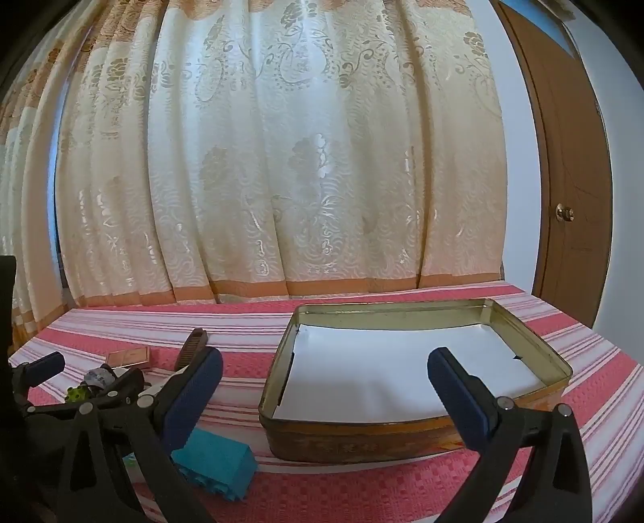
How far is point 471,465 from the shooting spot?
127 mm

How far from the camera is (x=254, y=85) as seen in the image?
13.51 inches

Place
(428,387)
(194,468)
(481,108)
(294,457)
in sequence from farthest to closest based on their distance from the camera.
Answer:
(481,108)
(428,387)
(294,457)
(194,468)

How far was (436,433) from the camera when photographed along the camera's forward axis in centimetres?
13.7

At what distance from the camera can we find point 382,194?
44.0 cm

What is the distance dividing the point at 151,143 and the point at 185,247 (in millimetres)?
220

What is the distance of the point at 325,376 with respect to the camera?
0.25m

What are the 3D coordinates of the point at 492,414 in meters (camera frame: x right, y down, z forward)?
(0.053, 0.043, 0.056)

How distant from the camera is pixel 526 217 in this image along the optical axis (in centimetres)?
54.6

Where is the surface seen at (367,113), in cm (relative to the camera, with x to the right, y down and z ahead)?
(8.2, -31.2, 39.4)

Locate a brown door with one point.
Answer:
(563,161)

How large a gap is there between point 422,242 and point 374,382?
0.33 metres

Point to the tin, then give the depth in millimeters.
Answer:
(362,439), 141 millimeters

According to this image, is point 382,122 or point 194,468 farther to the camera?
point 382,122

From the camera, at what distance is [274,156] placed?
1.319 feet

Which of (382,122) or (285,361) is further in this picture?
(382,122)

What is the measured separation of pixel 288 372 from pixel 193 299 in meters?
0.31

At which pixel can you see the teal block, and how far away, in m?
(217,466), 0.115 m

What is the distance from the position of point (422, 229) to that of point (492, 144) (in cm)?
26.5

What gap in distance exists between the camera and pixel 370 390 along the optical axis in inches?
8.96
